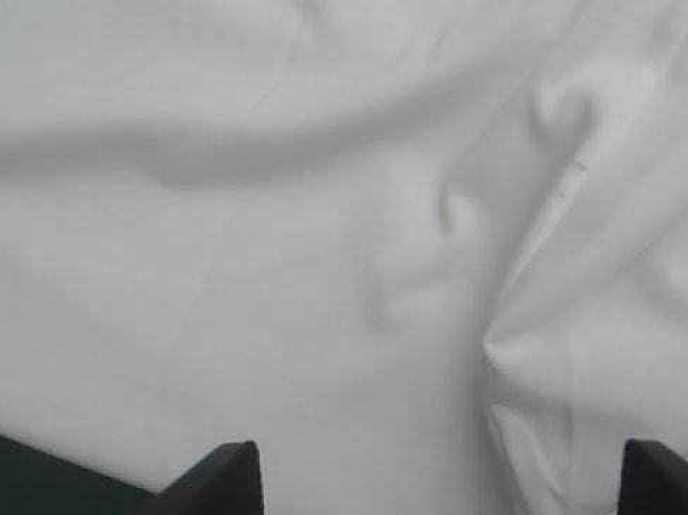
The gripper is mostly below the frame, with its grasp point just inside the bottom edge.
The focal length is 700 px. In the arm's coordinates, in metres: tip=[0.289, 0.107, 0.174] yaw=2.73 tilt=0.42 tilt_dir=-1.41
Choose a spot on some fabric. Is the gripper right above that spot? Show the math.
Fabric: at (447, 248)
Where the gripper would land: (491, 426)
Error right in the image ≈ -0.018 m
Error up in the image ≈ 0.049 m
Image right, in the arm's axes = (cos(yaw), sin(yaw)) = (cos(2.73), sin(2.73)) = (-0.916, 0.400)
Image up, in the arm's axes = (-sin(yaw), cos(yaw)) = (-0.400, -0.916)
Move = error right · image right + error up · image up = -0.018 · (-0.916, 0.400) + 0.049 · (-0.400, -0.916) = (-0.003, -0.052) m
Target = tip + move = (0.289, 0.107) + (-0.003, -0.052) = (0.286, 0.055) m
Length of the move = √((-0.003)² + (-0.052)²) = 0.052 m
Lined up (within 0.02 m)? 0.052 ≥ 0.02, so no
